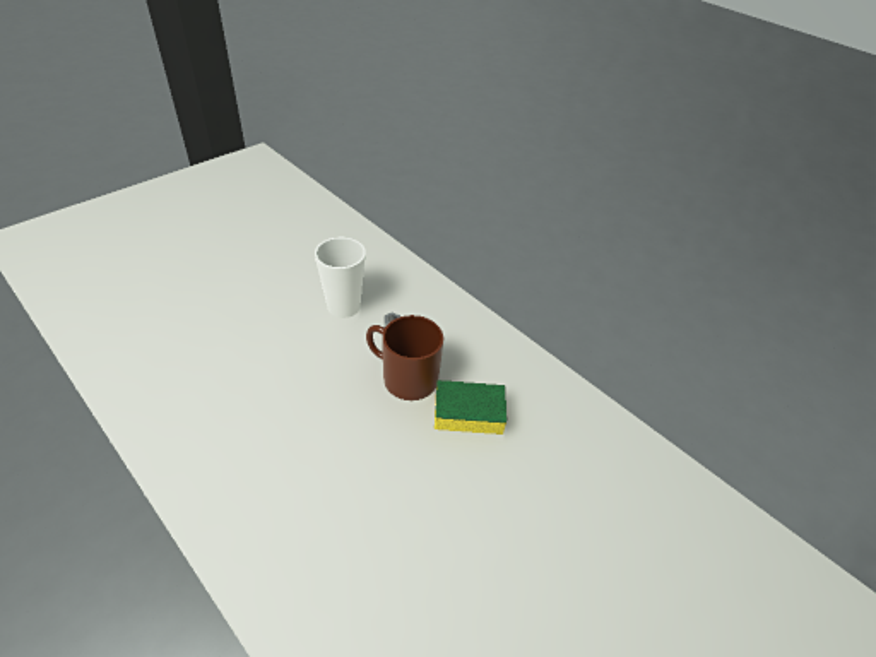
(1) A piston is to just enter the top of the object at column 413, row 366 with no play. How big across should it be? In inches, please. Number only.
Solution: 2.9
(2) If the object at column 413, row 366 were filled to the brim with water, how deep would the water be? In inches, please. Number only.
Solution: 3.3
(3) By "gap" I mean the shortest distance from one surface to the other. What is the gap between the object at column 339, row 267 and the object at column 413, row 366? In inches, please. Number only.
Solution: 3.3
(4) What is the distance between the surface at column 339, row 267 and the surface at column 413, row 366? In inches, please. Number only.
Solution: 7.4
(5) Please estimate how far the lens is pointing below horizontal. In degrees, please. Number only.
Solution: 46
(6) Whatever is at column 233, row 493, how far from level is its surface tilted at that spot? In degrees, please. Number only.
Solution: 0
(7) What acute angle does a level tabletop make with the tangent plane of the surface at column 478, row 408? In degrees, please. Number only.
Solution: 0
